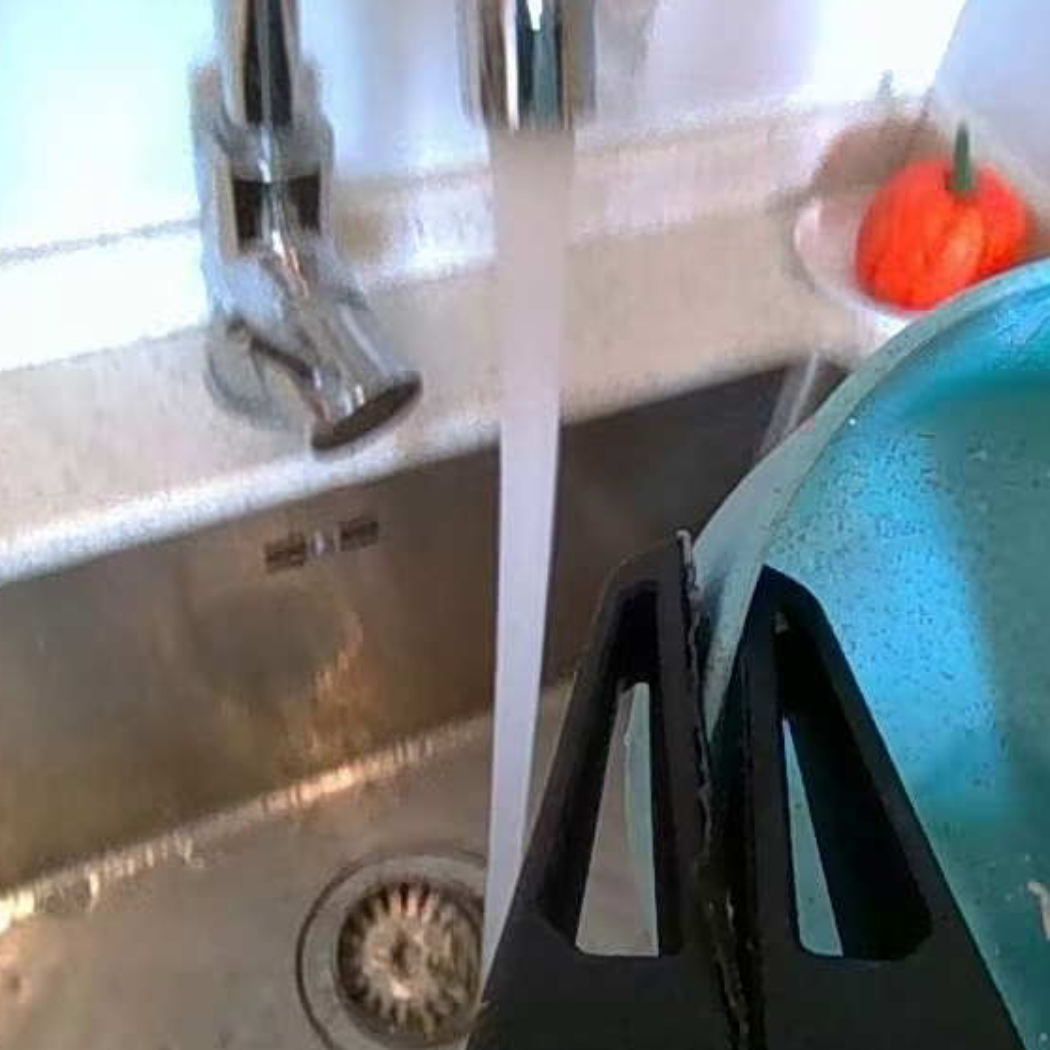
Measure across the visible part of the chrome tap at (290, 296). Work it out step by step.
Real size ≈ 11.8 cm
Edges: (218, 52), (335, 447)
Size in pixels = sqrt((335 - 218)^2 + (447 - 52)^2) = 412 px
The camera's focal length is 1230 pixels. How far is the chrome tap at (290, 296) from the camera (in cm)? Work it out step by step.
Depth = focal length * real size / size in pixels = 1230 * 11.8 / 412 = 35.2 cm
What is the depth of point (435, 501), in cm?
49.9
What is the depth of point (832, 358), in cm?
54.3
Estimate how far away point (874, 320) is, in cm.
54.0
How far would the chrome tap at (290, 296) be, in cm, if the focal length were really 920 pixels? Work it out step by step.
Depth = focal length * real size / size in pixels = 920 * 11.8 / 412 = 26.3 cm
